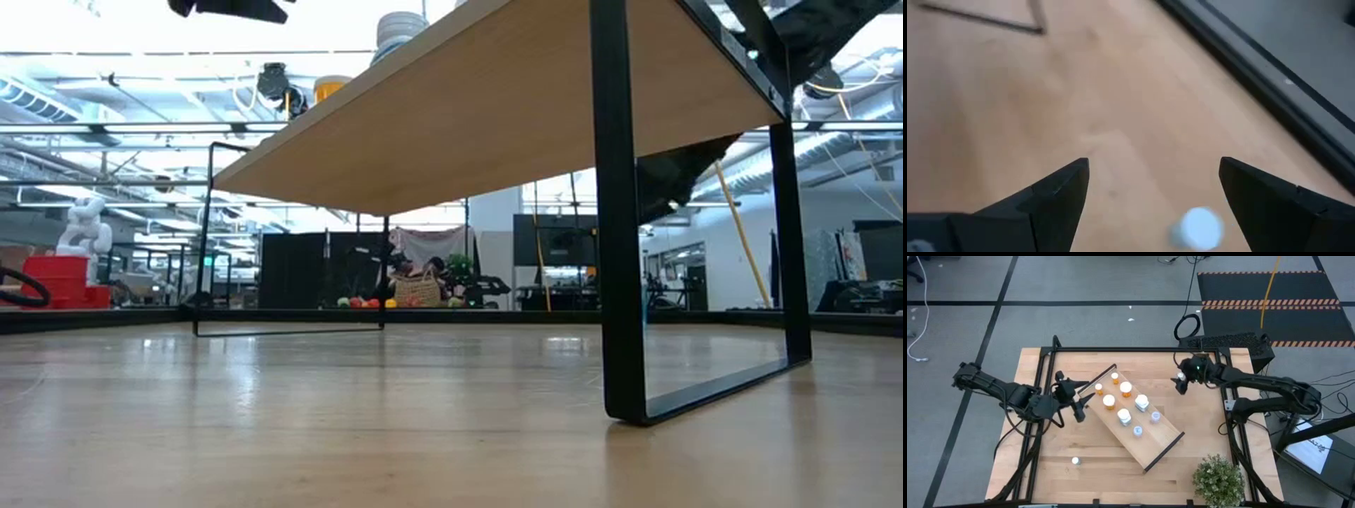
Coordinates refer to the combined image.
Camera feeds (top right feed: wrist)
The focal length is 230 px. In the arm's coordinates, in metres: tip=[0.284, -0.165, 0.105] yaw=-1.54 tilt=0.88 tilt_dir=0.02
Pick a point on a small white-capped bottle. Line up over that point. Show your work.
Small white-capped bottle: at (1199, 227)
Going straight down, the gripper lands at: (1141, 206)
Gap right in the picture ≈ 0.032 m
Gap up in the picture ≈ -0.024 m
Picture right, in the arm's axes = (cos(yaw), sin(yaw)) = (cos(-1.54), sin(-1.54)) = (0.031, -1.000)
Picture up, in the arm's axes = (-sin(yaw), cos(yaw)) = (1.000, 0.031)
Move = gap right * picture right + gap up * picture up = 0.032 * (0.031, -1.000) + (-0.024) * (1.000, 0.031) = (-0.023, -0.033) m
Target = tip + move = (0.284, -0.165) + (-0.023, -0.033) = (0.261, -0.198) m
Distance to move = sqrt((-0.023)^2 + (-0.033)^2) = 0.040 m
Already lined up (within 0.02 m)? 0.040 >= 0.02, so no
